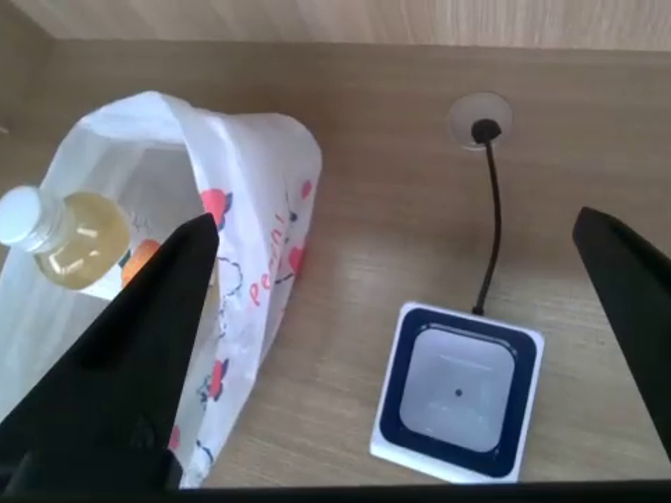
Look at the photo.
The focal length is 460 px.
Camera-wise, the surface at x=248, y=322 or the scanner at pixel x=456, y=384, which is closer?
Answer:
scanner at pixel x=456, y=384
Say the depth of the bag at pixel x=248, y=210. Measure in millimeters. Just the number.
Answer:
329
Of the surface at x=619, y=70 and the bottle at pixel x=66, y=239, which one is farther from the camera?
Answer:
surface at x=619, y=70
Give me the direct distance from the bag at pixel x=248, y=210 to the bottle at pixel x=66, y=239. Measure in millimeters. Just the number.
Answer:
116
